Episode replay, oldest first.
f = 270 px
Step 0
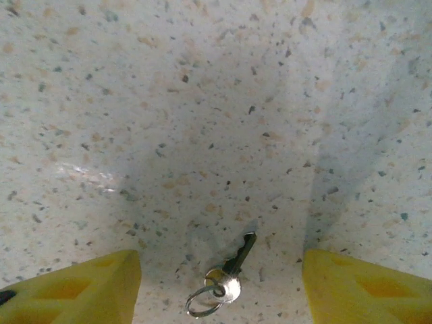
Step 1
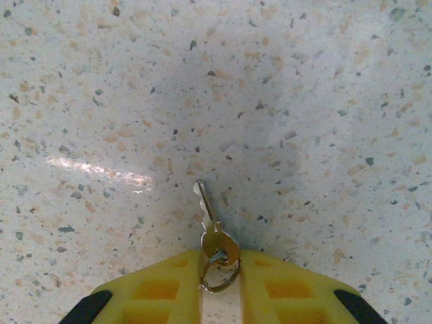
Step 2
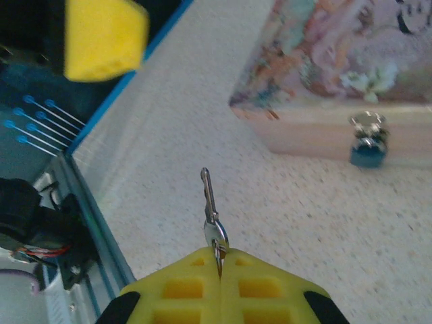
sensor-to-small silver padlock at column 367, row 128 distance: 18.5cm.
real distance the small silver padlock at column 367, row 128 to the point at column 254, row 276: 15.9cm.
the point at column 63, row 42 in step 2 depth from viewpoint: 14.5cm.
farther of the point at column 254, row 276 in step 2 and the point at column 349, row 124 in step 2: The point at column 349, row 124 in step 2.
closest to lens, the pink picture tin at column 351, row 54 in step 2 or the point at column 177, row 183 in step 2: The pink picture tin at column 351, row 54 in step 2.
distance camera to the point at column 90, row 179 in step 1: 8.6cm.
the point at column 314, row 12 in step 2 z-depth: 24.6cm.
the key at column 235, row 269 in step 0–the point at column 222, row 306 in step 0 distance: 2.0cm.
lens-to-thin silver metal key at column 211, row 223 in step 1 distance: 8.7cm.
